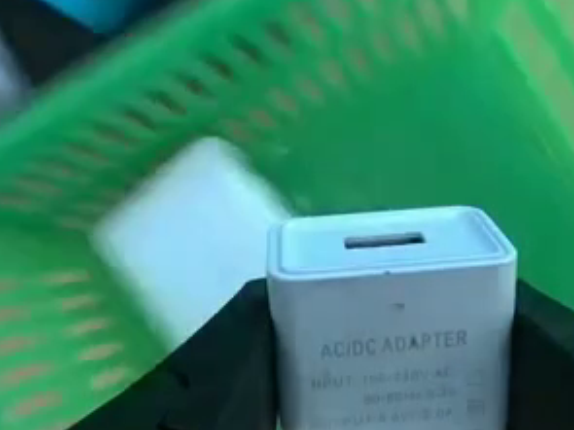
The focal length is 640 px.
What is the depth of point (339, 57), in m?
0.153
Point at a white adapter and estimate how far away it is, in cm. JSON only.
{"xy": [392, 281], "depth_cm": 8.4}
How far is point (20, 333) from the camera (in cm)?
13.5
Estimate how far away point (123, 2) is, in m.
0.171
